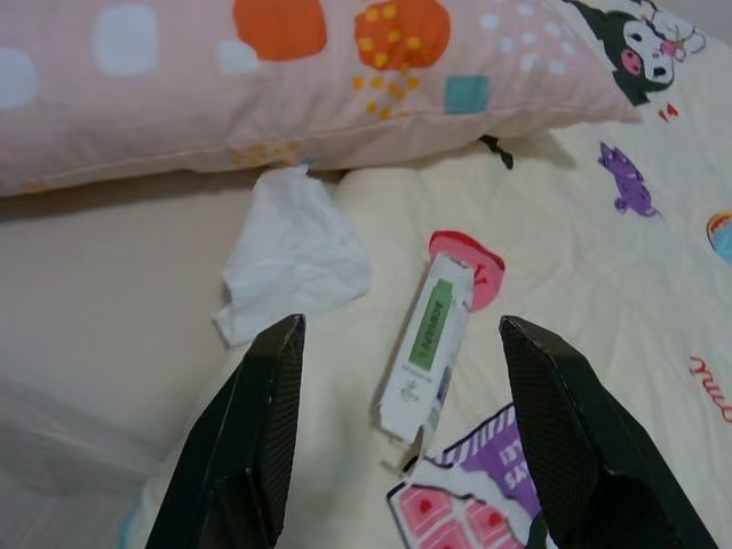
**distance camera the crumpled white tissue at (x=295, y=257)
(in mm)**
Roughly 297 mm

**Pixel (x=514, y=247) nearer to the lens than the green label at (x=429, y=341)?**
No

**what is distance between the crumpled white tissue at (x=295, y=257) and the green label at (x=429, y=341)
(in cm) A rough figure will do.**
Roughly 11 cm

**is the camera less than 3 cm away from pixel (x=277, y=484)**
No

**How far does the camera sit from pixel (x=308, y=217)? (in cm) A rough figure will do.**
Roughly 32 cm

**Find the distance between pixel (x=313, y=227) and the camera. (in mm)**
Roughly 317 mm

